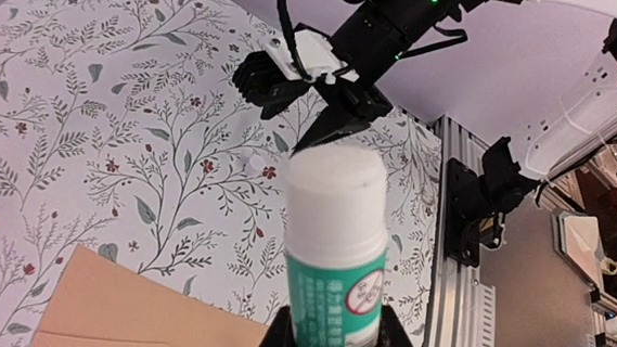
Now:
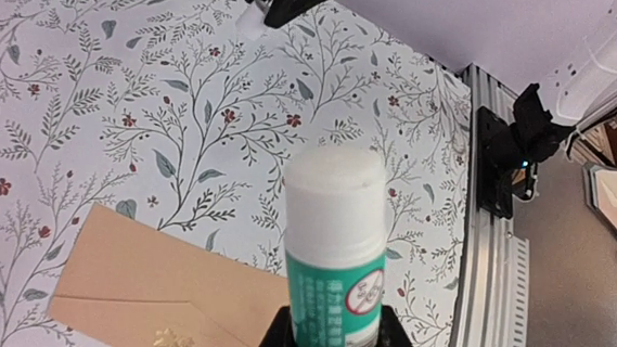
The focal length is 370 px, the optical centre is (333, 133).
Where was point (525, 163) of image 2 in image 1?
[493, 212]
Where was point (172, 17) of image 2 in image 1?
[157, 65]
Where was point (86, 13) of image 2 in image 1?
[73, 54]
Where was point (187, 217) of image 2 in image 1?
[165, 262]
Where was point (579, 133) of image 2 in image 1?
[548, 182]
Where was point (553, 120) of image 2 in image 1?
[521, 172]
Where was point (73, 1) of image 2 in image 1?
[61, 41]
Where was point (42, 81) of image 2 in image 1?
[30, 121]
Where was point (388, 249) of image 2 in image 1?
hidden
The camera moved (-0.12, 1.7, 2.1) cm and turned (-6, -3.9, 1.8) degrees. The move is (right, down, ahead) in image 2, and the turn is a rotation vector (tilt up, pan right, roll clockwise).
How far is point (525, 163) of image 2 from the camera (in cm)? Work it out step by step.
Same point in image 1: (493, 212)
Lens distortion: too large to triangulate
Depth ≈ 48.9 cm
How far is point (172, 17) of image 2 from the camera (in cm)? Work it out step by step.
Same point in image 1: (157, 65)
Lens distortion: too large to triangulate
Depth ≈ 41.5 cm
